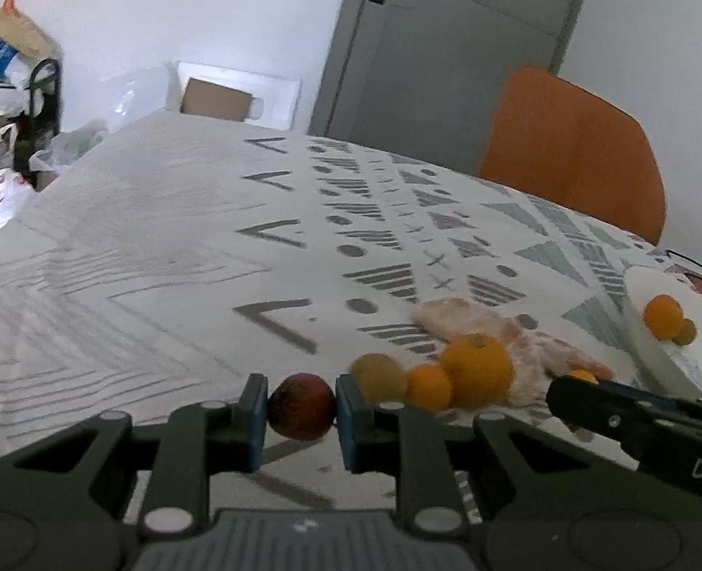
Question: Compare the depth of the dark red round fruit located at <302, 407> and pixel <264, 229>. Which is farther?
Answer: Pixel <264, 229> is further.

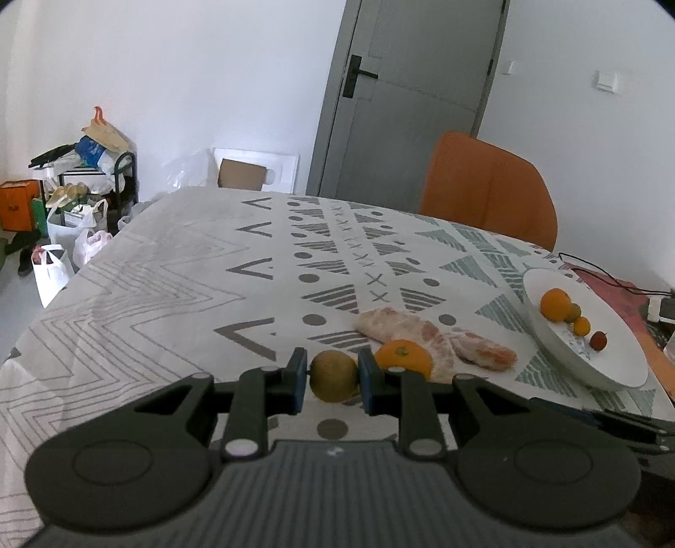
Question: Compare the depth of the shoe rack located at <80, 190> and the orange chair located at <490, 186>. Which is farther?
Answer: The shoe rack is further.

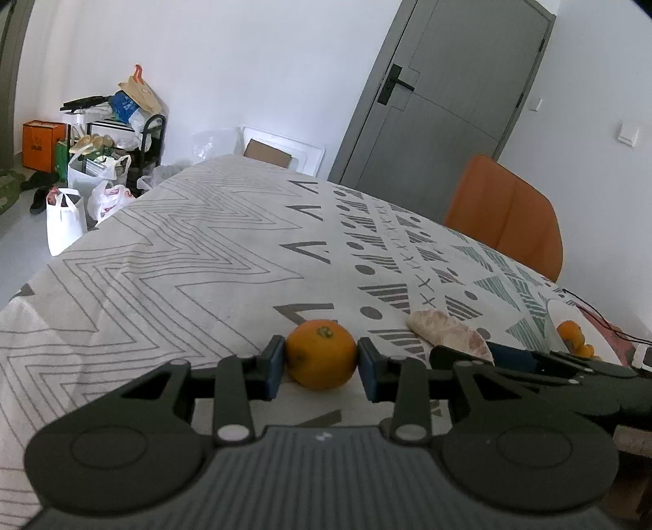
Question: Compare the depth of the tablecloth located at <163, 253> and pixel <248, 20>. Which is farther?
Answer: Pixel <248, 20> is further.

